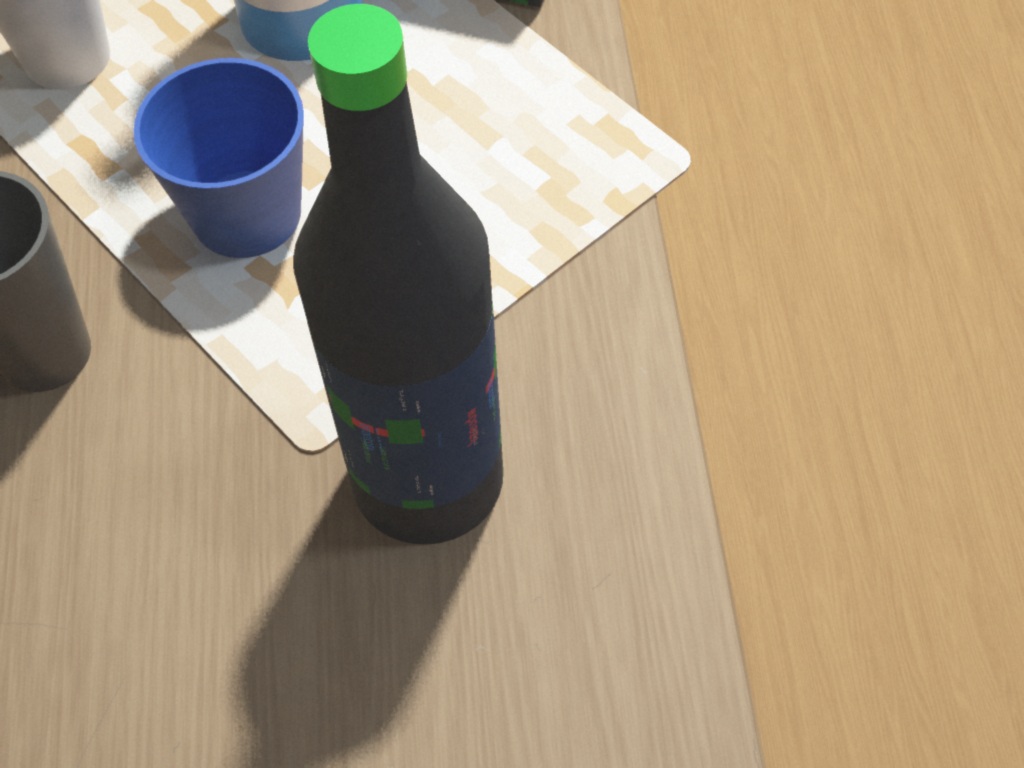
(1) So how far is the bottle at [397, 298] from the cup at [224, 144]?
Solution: approximately 30.8 cm
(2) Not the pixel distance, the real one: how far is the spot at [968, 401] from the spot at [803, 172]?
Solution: approximately 35.9 cm
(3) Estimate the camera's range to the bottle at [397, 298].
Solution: approximately 51.4 cm
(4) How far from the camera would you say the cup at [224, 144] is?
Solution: approximately 78.0 cm
